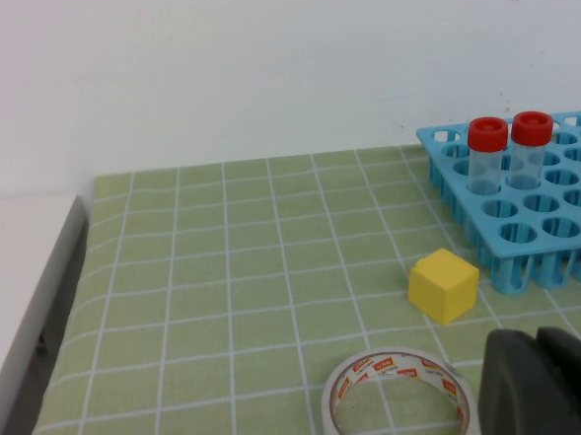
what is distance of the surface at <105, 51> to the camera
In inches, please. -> 23.7 inches
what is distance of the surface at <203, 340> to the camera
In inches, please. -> 17.7 inches
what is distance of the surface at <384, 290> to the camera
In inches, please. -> 19.1 inches
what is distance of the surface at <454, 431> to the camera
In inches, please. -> 14.5 inches
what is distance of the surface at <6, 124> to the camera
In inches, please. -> 25.2 inches
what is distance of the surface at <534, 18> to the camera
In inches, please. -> 24.3 inches
